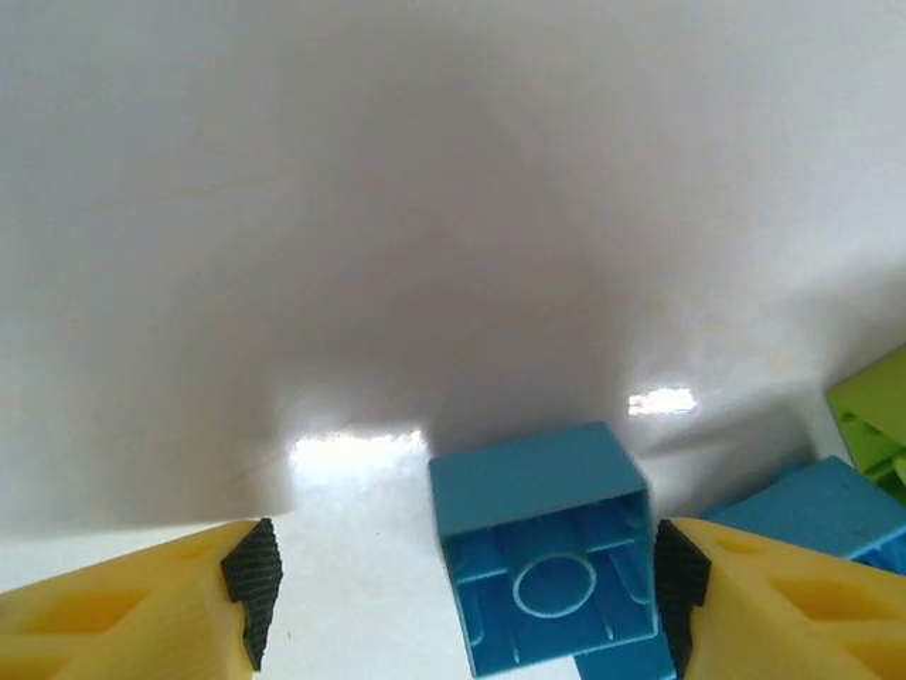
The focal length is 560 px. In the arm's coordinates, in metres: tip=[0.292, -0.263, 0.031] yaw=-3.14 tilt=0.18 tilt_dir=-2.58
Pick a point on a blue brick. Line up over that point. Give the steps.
Blue brick: pixel (542, 517)
Going straight down, the gripper lands at: (463, 546)
Gap right in the picture ≈ 0.012 m
Gap up in the picture ≈ 0.008 m
Picture right, in the arm's axes = (cos(yaw), sin(yaw)) = (cos(-3.14), sin(-3.14)) = (-1.000, -0.002)
Picture up, in the arm's axes = (-sin(yaw), cos(yaw)) = (0.002, -1.000)
Move = gap right · picture right + gap up · picture up = 0.012 · (-1.000, -0.002) + 0.008 · (0.002, -1.000) = (-0.012, -0.008) m
Goal = tip + move = (0.292, -0.263) + (-0.012, -0.008) = (0.280, -0.271) m
Distance to move = √((-0.012)² + (-0.008)²) = 0.014 m
Lined up to begin with (within 0.02 m)? 0.014 < 0.02, so yes
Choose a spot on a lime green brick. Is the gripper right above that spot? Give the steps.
Lime green brick: pixel (869, 400)
Going straight down, the gripper lands at: (463, 546)
Gap right in the picture ≈ 0.076 m
Gap up in the picture ≈ 0.019 m
Picture right, in the arm's axes = (cos(yaw), sin(yaw)) = (cos(-3.14), sin(-3.14)) = (-1.000, -0.002)
Picture up, in the arm's axes = (-sin(yaw), cos(yaw)) = (0.002, -1.000)
Move = gap right · picture right + gap up · picture up = 0.076 · (-1.000, -0.002) + 0.019 · (0.002, -1.000) = (-0.076, -0.019) m
Goal = tip + move = (0.292, -0.263) + (-0.076, -0.019) = (0.216, -0.282) m
Distance to move = √((-0.076)² + (-0.019)²) = 0.078 m
Lined up (within 0.02 m)? 0.078 ≥ 0.02, so no
